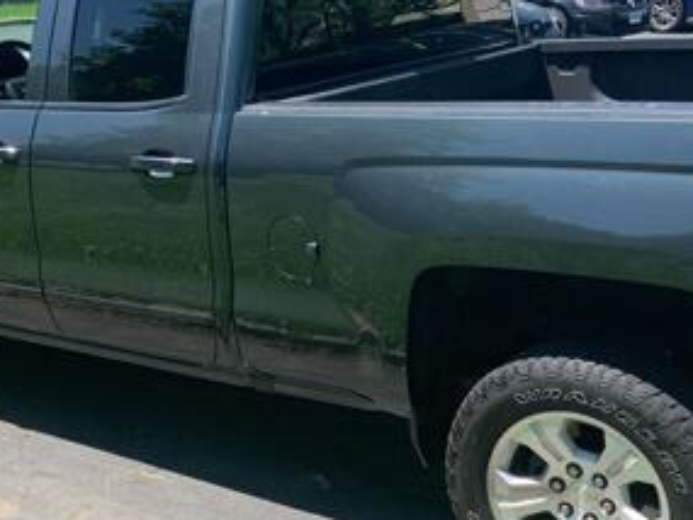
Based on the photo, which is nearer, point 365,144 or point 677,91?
point 365,144

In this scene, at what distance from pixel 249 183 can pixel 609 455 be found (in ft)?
4.33

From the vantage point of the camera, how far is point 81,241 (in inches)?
175

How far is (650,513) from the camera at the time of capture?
3472mm

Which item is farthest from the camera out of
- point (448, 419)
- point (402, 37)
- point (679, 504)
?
point (402, 37)

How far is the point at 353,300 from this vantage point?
12.4 feet

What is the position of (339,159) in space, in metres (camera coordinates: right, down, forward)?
(-0.02, -0.29, 3.70)

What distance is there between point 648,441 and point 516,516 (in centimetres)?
51

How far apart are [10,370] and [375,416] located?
1.88 metres

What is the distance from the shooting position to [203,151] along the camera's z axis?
13.2ft

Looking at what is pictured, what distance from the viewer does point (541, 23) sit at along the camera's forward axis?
1574cm

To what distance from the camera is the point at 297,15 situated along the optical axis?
14.0 ft

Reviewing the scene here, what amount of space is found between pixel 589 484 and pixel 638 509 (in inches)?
5.6

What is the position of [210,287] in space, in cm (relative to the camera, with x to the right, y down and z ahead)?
(-43, 9, 412)

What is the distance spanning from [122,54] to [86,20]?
0.23 metres

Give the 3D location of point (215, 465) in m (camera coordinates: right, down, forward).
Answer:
(-0.50, 0.78, 4.87)

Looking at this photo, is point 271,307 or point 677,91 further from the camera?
point 677,91

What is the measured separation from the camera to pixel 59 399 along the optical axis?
5649 millimetres

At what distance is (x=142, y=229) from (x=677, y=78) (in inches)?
85.0

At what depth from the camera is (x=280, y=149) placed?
3.81 m

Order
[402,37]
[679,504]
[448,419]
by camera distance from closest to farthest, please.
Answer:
[679,504] < [448,419] < [402,37]

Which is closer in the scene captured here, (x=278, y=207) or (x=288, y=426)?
(x=278, y=207)

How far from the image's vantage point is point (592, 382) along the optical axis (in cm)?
339
